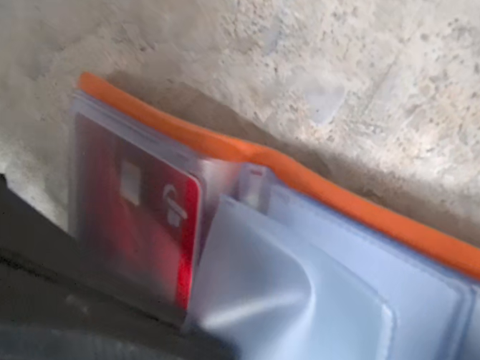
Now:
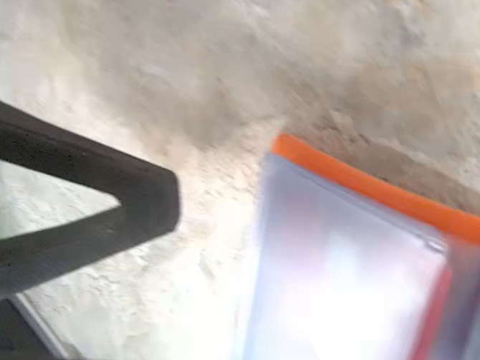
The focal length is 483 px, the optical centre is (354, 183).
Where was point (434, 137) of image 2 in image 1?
[198, 35]
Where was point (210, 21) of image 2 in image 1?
out of view
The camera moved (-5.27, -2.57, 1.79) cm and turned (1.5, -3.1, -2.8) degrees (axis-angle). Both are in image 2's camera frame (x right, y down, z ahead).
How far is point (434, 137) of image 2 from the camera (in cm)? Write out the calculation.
Match in image 1: (198, 35)
Lens distortion: small, but non-square pixels can throw off triangulation
Estimated depth: about 11.6 cm
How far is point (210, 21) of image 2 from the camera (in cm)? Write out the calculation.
Match in image 1: out of view, so can't triangulate
Estimated depth: about 15.1 cm
